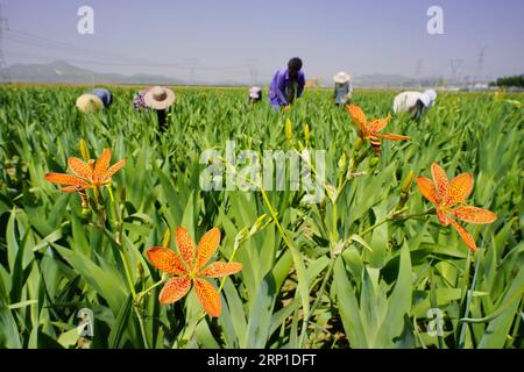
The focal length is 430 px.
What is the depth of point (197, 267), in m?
0.248
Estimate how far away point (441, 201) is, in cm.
27.1
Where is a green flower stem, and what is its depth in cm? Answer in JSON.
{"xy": [396, 219], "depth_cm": 27.6}
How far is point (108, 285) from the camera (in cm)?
31.1
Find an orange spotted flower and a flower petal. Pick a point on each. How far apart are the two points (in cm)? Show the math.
Orange spotted flower: at (192, 269), depth: about 25.0 cm
Flower petal: at (474, 214), depth: about 26.7 cm
Difference across the image: about 17.4 cm
Depth difference = 26.7 - 25.0 = 1.7 cm
Total distance = sqrt(difference across the image^2 + depth difference^2) = sqrt(17.4^2 + 1.7^2) = 17.5 cm
